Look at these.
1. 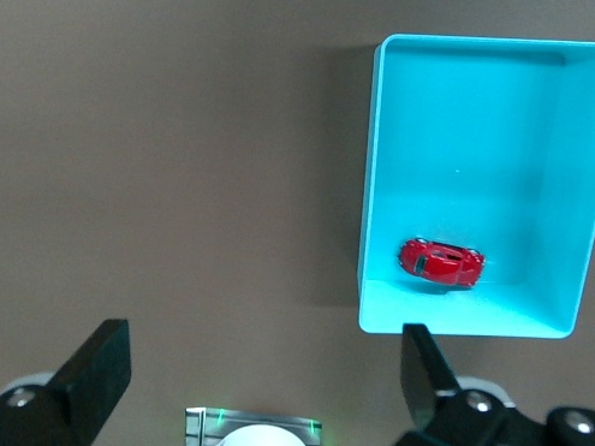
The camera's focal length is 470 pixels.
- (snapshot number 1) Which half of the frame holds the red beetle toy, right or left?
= right
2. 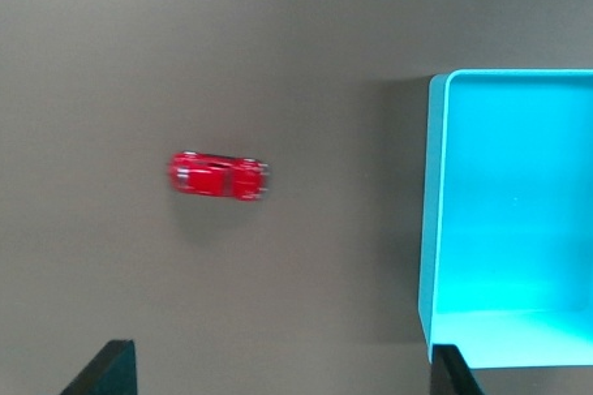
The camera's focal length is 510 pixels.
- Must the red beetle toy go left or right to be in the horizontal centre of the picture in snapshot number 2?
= right
